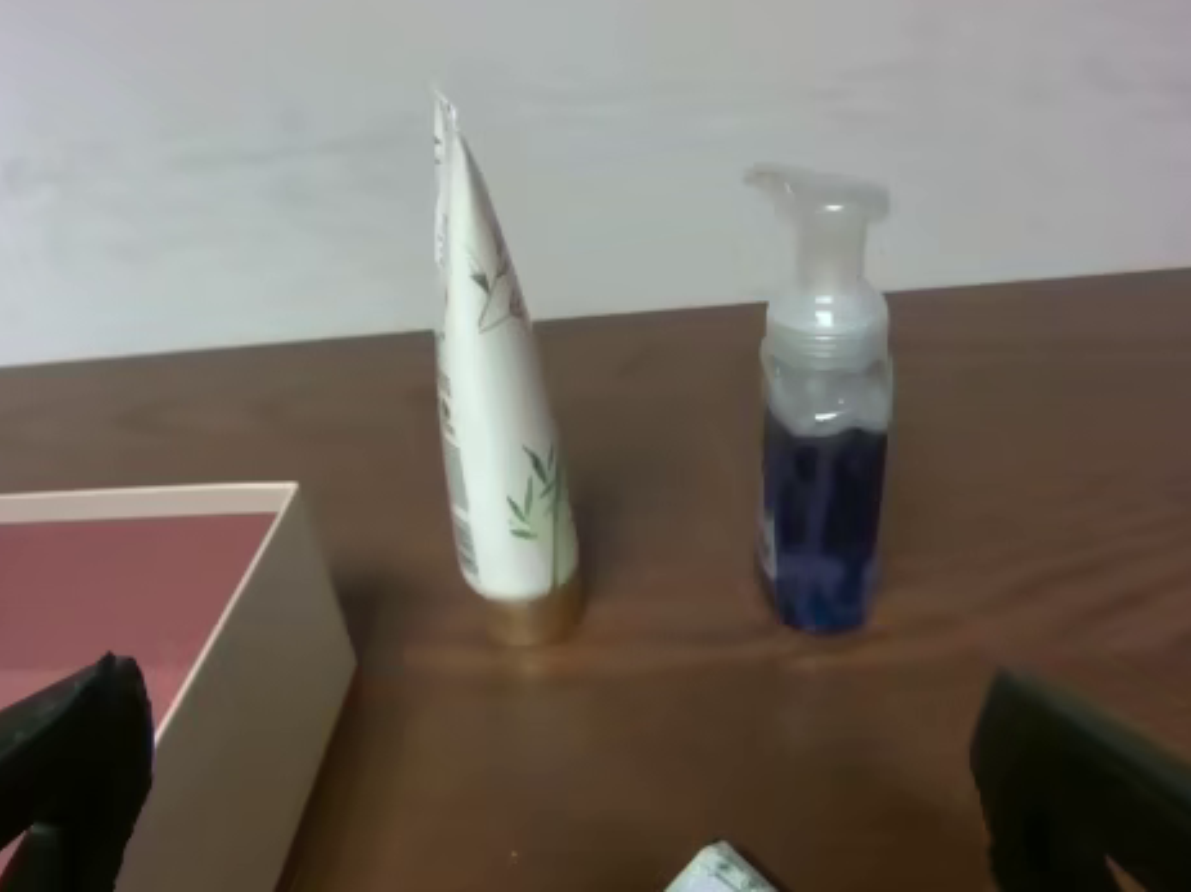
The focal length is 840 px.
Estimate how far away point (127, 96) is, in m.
0.543
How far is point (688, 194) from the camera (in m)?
0.565
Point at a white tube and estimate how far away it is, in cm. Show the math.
Location: (502, 453)
Endpoints: (439, 375), (536, 362)
Apparent size = sqrt((536 - 439)^2 + (375 - 362)^2) = 98 px
True size: about 3.4 cm
Depth = focal length * true size / apparent size = 840 * 3.4 / 98 = 29.1 cm
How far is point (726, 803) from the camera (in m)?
0.271
